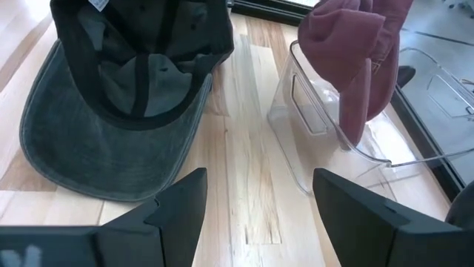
Query: If the brim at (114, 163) were stacked directly on top of the maroon hat at (349, 29), which way would the brim have to shift sideways in the image: right or left?
Result: right
Query: In photo terms, if a rope tied to the brim is pulled rightwards, does the brim move toward the centre or away from the centre?
Result: toward the centre
Query: After mirroring the image left-to-right, which would appear higher, the brim or the maroon hat at (349, 29)?
Result: the maroon hat
Query: Measuring distance in pixels from the image's bottom edge, which of the brim or the maroon hat at (349, 29) is farther?
Result: the maroon hat
Query: If a depth image from this camera shows near things brighter, would the maroon hat at (349, 29) appear brighter than the grey hat at (122, 86)?
Result: yes
